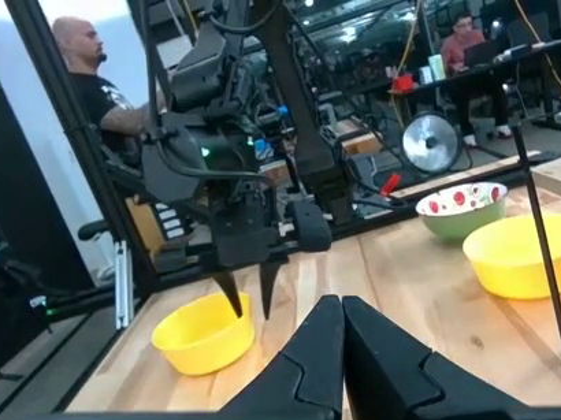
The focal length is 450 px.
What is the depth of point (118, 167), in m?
0.729
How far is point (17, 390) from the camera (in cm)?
252.3
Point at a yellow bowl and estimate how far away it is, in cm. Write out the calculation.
Pixel: (214, 344)
Endpoints: (166, 355), (249, 313)
Apparent span = sqrt((249 - 166)**2 + (355 - 313)**2) = 93 px
True span ~ 9.9 cm
Depth = focal length * true span / apparent span = 450 * 9.9 / 93 = 47.9 cm
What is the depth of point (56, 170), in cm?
328.8
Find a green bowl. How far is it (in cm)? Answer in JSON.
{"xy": [468, 197], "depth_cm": 64.1}
